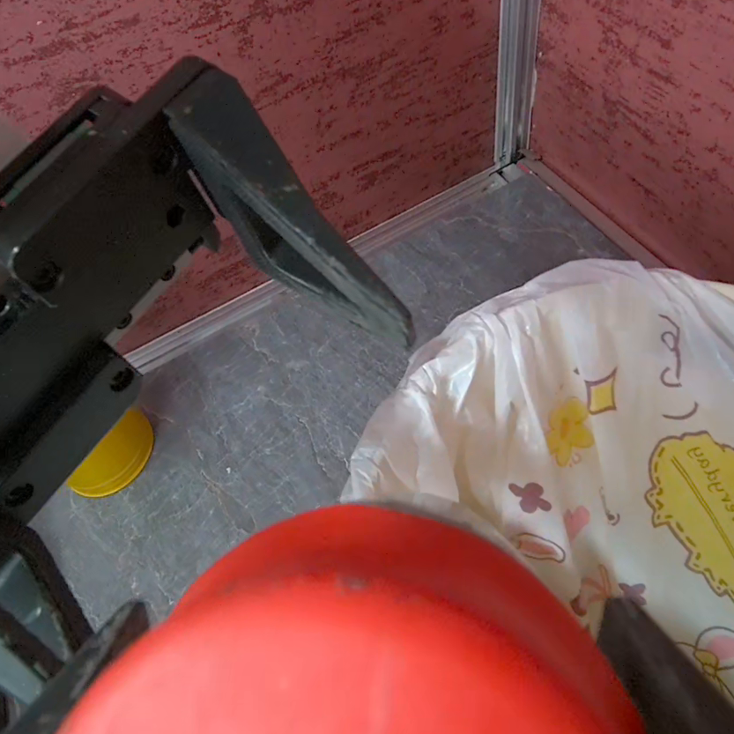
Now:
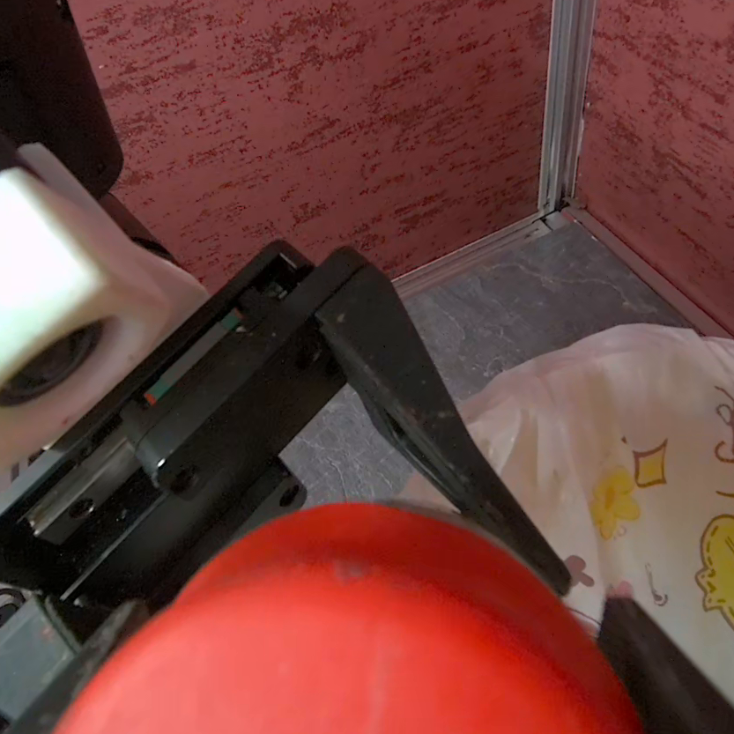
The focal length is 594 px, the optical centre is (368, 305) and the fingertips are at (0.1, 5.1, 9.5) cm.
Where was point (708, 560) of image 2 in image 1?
[655, 480]
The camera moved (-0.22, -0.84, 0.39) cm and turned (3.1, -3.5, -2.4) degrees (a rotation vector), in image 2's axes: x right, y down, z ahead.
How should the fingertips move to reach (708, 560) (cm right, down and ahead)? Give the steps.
In image 1: (655, 480)
Lens distortion: small, but non-square pixels can throw off triangulation
Depth by eye ≈ 29.2 cm
Right of the camera ≈ 16.8 cm
Down from the camera ≈ 11.7 cm
From the fingertips = (right, down, depth) - fingertips = (16.8, 11.7, 29.2) - (0.1, 5.1, 9.5) = (16.7, 6.6, 19.7) cm
Between the fingers? no
